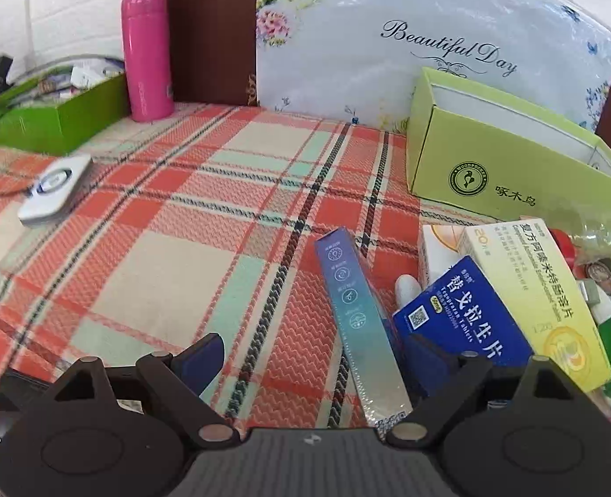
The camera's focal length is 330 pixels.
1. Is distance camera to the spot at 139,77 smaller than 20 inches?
yep
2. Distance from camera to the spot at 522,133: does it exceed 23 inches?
nope
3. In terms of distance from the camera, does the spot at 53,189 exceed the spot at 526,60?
nope
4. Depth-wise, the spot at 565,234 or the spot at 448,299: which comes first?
spot at 448,299
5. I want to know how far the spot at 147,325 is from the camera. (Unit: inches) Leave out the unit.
6.9
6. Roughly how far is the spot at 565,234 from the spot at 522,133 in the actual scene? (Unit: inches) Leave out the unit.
8.0
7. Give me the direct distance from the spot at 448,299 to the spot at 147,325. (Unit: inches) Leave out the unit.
6.6
